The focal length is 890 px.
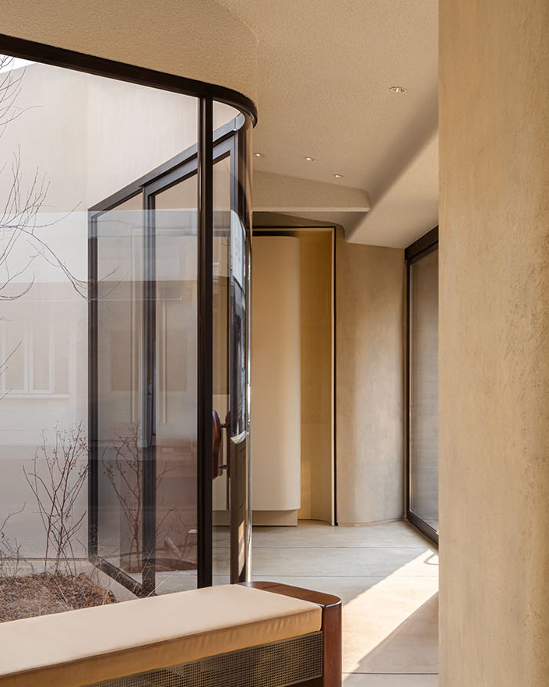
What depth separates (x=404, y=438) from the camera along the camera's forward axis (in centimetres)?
825

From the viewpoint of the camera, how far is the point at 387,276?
26.9ft

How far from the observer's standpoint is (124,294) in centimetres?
348

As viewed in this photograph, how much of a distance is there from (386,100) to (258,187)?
209 cm

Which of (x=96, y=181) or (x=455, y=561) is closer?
(x=455, y=561)

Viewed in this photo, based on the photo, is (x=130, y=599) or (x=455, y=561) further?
(x=130, y=599)

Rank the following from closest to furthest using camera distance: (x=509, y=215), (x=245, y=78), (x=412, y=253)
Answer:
(x=509, y=215)
(x=245, y=78)
(x=412, y=253)

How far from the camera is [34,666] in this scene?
241 cm

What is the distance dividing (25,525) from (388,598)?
283cm

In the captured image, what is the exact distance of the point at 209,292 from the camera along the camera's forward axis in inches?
150

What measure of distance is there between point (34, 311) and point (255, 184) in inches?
150

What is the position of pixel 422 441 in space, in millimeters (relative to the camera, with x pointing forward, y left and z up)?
(7841, -1290, -859)

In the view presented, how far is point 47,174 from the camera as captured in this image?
10.6ft

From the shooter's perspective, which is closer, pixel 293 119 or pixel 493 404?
pixel 493 404

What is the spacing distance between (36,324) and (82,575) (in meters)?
0.97

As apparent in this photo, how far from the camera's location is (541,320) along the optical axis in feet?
4.36

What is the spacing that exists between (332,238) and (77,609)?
5332mm

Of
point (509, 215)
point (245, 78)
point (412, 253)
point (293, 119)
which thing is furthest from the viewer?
point (412, 253)

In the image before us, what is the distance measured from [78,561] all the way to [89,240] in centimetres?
122

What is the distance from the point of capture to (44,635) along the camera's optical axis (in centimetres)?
268

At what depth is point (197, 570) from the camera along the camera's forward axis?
379 cm

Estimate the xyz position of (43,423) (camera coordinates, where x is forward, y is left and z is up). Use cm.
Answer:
(322, 85, -29)

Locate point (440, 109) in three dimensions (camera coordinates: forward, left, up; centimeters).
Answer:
(188, -34, 48)
